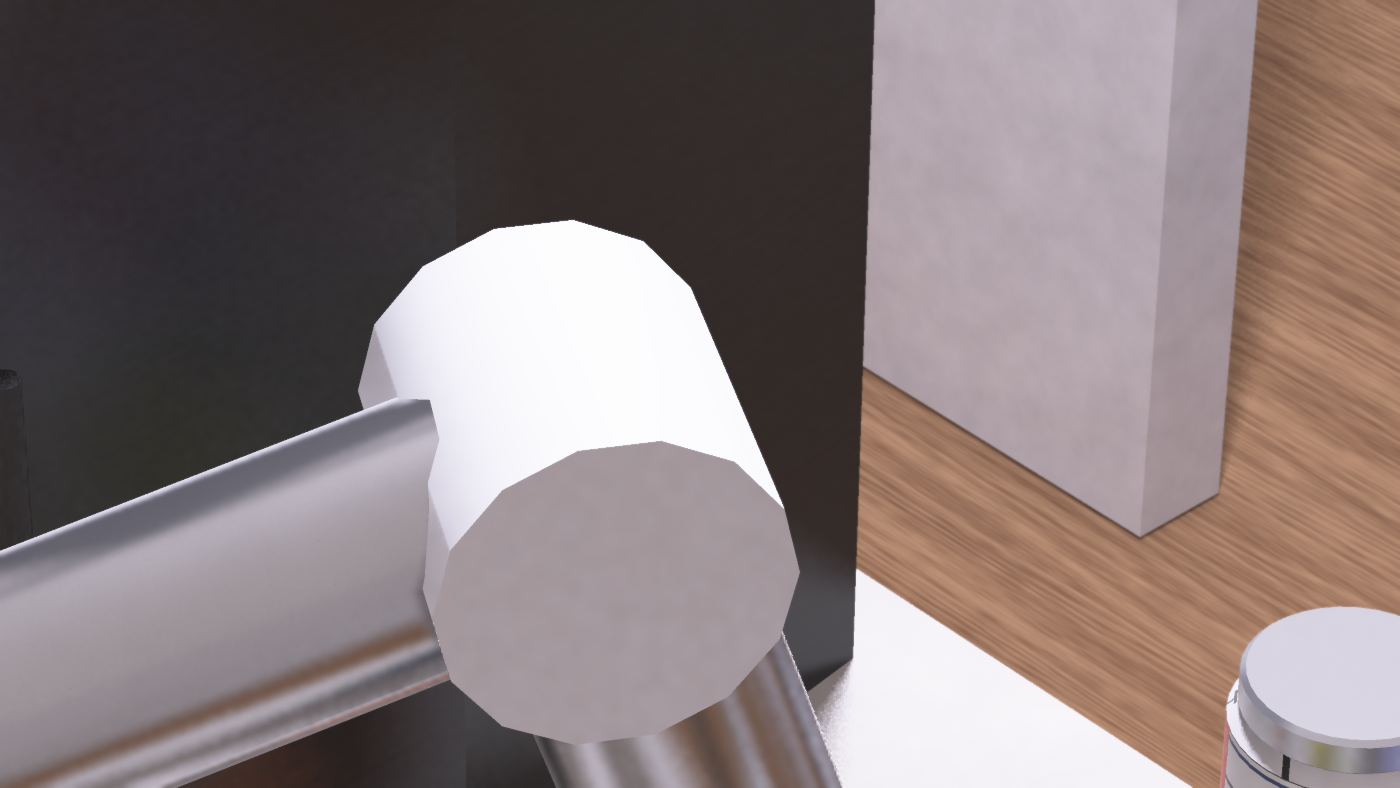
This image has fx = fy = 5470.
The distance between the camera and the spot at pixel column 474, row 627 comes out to 1.52 meters.
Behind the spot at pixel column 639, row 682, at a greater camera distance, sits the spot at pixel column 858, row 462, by 0.54 meters.
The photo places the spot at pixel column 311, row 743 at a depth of 1.87 meters.
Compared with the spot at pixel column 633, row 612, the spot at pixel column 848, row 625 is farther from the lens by 0.60 meters.
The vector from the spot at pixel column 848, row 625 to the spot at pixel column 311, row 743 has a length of 0.32 meters.
